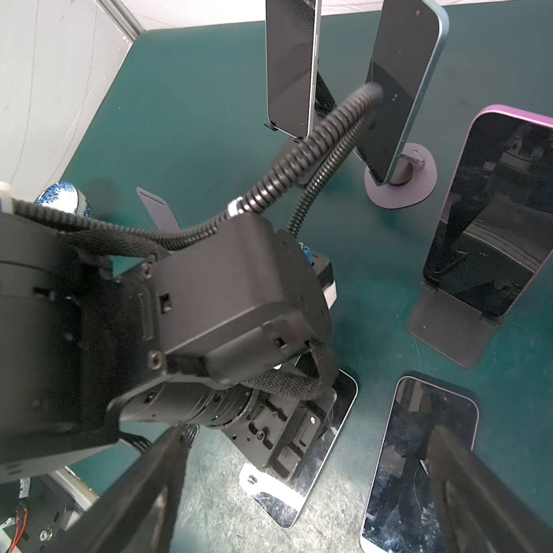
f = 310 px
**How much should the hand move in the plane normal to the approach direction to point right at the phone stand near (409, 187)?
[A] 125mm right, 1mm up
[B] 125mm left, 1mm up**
A

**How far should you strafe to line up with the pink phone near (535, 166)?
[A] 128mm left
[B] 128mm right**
B

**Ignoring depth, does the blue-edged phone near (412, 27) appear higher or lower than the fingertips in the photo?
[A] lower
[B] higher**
B

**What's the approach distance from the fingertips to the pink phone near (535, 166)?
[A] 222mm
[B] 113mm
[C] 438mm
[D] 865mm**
B

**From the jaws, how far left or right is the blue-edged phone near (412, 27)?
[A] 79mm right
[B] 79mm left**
A

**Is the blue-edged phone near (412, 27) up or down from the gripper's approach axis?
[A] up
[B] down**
A

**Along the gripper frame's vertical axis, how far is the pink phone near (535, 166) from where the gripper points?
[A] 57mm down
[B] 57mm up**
B

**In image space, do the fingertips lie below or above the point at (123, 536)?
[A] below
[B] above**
B

